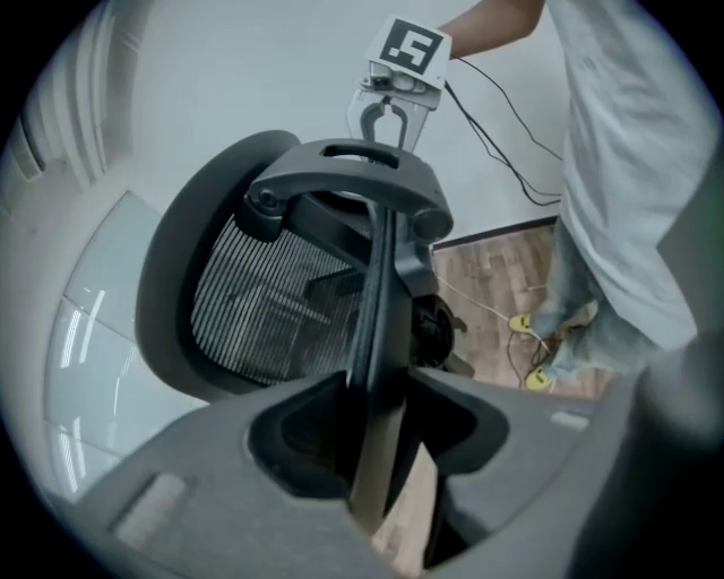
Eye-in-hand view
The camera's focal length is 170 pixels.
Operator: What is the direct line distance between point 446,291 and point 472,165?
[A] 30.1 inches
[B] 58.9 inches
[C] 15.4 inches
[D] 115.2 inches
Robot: A
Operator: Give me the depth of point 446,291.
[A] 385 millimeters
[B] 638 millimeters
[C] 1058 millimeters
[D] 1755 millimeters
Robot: C
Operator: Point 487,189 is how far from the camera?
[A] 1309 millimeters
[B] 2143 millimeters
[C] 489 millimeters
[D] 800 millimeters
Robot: D
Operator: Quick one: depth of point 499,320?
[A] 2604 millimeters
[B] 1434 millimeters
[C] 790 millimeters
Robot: C
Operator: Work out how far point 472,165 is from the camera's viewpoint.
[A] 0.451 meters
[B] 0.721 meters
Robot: B
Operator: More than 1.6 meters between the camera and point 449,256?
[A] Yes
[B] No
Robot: B
